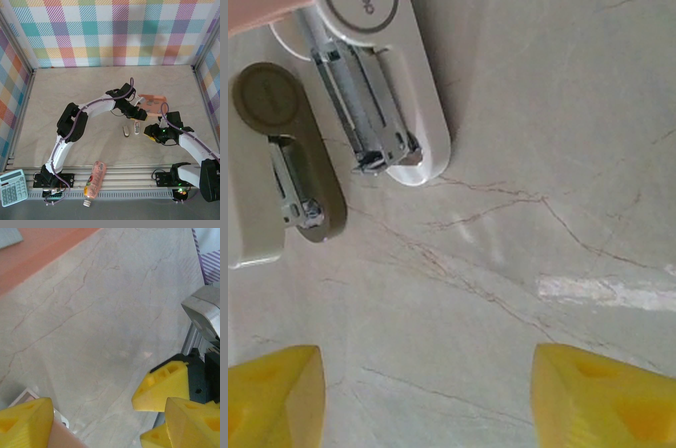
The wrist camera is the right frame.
Relative to the gripper, the white stapler at pixel (383,68) is on the left.
Judging by the wrist camera, the tool tip reaches alignment with the white stapler at pixel (383,68) by moving up.
The white stapler at pixel (383,68) is at a depth of 0.13 m.
